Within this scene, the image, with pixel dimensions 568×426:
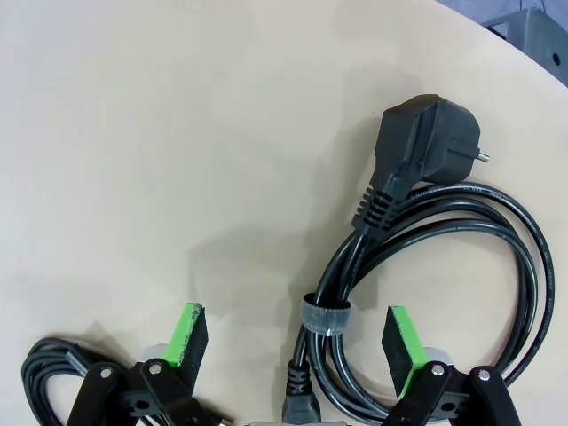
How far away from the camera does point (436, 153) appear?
11.3 centimetres

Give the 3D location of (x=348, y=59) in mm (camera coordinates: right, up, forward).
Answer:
(29, 76, 136)

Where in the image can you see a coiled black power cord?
(525, 257)

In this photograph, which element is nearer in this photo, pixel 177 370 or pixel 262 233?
pixel 177 370

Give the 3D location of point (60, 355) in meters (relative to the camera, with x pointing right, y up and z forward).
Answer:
(-0.143, -0.085, 0.154)

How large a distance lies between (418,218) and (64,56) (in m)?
0.209

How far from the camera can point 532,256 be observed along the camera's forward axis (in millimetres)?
155

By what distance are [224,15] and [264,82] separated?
0.139 feet

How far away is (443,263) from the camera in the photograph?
154mm

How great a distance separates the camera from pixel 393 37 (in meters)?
0.134

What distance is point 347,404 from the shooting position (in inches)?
6.17

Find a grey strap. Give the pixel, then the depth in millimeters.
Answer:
[324,317], 137 millimeters

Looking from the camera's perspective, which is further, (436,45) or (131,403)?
(436,45)

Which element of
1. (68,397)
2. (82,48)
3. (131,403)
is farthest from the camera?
(68,397)

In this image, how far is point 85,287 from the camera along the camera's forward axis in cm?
15.6

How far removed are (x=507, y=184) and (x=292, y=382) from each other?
6.23 inches

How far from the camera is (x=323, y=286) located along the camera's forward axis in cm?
14.1

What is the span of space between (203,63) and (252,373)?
16.4 centimetres

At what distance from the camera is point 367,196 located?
0.419 ft
